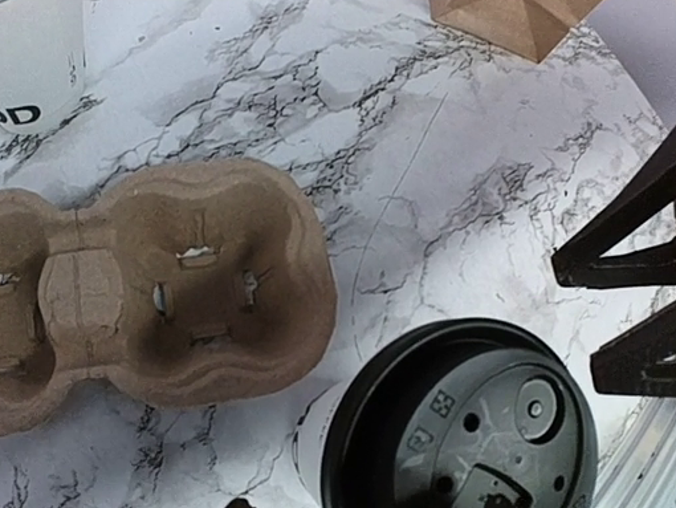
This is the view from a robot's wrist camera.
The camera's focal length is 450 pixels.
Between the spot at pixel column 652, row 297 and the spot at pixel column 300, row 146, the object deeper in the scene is the spot at pixel column 652, row 297.
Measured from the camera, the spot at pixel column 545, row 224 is 0.31m away.
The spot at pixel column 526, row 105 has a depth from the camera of 0.35m.
